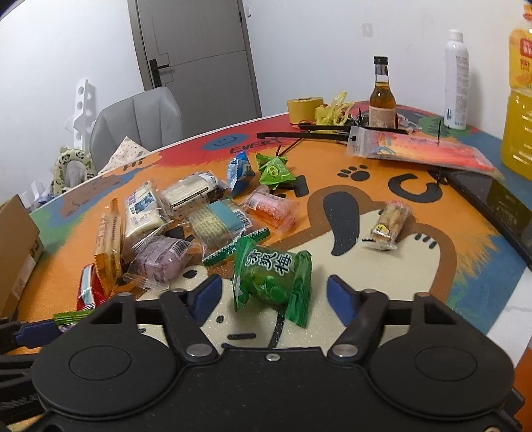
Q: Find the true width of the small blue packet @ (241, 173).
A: ~0.032 m
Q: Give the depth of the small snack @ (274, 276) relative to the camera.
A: ~0.145 m
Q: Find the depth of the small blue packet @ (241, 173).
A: ~0.278 m
